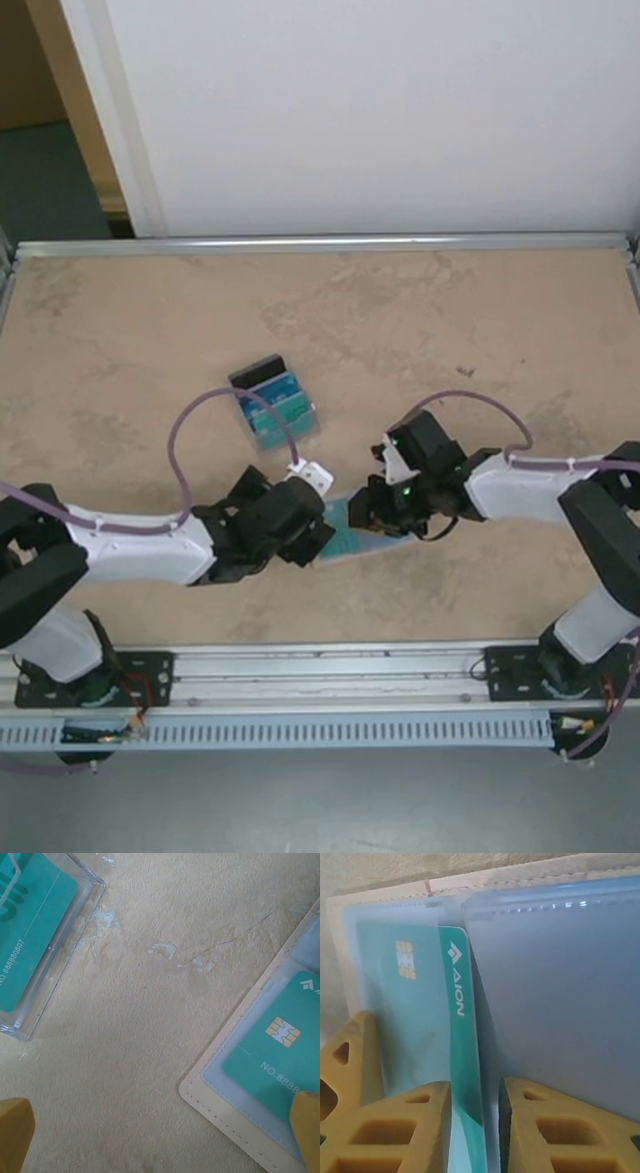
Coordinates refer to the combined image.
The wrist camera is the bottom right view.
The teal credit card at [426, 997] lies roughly 31 millimetres from the fingertips.
